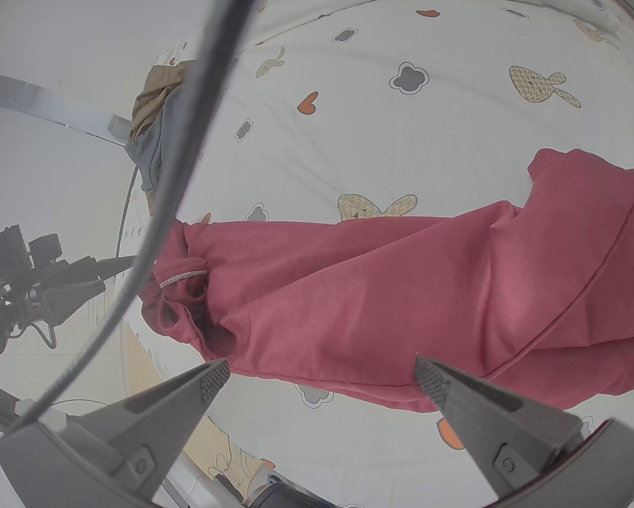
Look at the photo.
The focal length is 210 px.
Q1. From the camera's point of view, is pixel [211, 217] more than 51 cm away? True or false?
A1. false

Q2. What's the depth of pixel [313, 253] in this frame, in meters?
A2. Maybe 0.174 m.

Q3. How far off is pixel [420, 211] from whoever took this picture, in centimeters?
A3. Close to 17.2 cm.

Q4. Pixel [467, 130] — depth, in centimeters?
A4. It's 15.3 cm away.

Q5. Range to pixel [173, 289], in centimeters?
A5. About 19.5 cm from the camera.

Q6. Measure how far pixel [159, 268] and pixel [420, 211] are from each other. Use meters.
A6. That's roughly 0.270 m.

